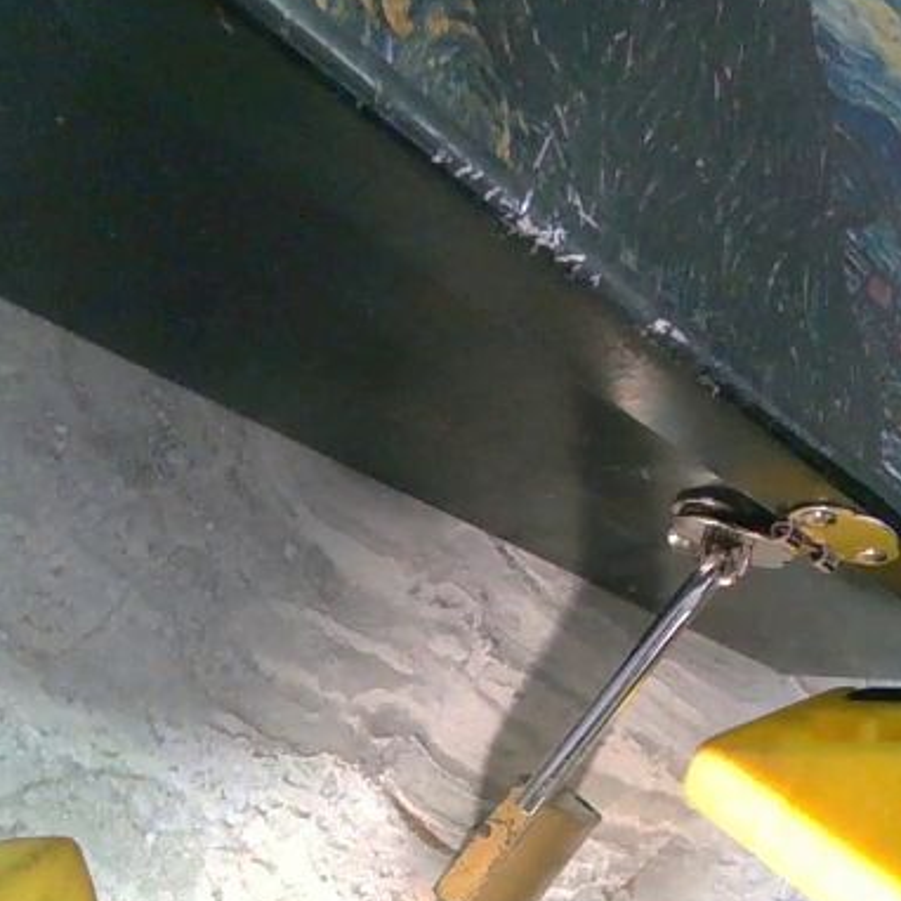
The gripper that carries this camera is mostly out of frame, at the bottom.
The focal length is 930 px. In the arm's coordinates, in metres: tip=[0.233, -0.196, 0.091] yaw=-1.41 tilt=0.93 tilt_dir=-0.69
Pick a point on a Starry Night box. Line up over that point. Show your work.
Starry Night box: at (715, 112)
Spot straight below the gripper: (204, 795)
Error right in the picture ≈ 0.019 m
Error up in the picture ≈ 0.086 m
Picture right, in the arm's axes = (cos(yaw), sin(yaw)) = (cos(-1.41), sin(-1.41)) = (0.160, -0.987)
Picture up, in the arm's axes = (-sin(yaw), cos(yaw)) = (0.987, 0.160)
Move = error right × picture right + error up × picture up = 0.019 × (0.160, -0.987) + 0.086 × (0.987, 0.160) = (0.088, -0.005) m
Target = tip + move = (0.233, -0.196) + (0.088, -0.005) = (0.321, -0.201) m
Length of the move = √(0.088² + (-0.005)²) = 0.088 m
Lined up before moving (within 0.02 m)? 0.088 ≥ 0.02, so no
